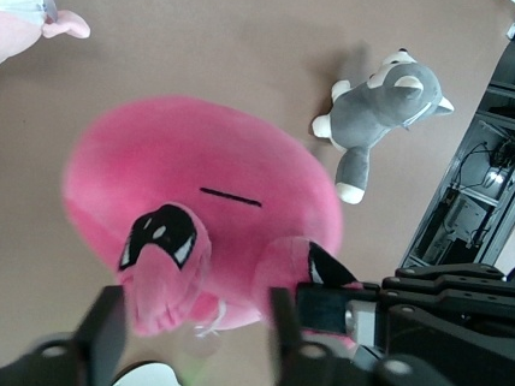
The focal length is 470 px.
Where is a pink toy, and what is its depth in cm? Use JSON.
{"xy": [195, 199], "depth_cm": 26.5}
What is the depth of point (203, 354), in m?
0.875
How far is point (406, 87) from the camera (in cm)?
70.8
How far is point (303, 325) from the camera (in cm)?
23.2
